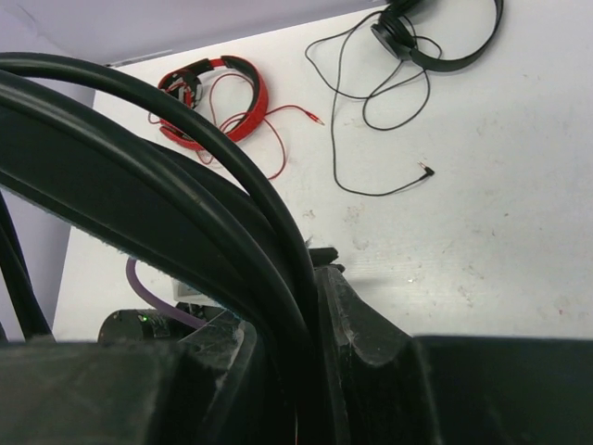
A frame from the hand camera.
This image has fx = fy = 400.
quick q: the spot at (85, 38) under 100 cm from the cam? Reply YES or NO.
YES.
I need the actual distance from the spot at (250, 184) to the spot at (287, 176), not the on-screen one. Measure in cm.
54.8 cm.
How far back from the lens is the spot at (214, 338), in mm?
79 mm.
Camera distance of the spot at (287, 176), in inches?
25.5 in.
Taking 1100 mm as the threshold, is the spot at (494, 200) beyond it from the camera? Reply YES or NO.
NO.
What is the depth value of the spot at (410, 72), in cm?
60.4 cm.
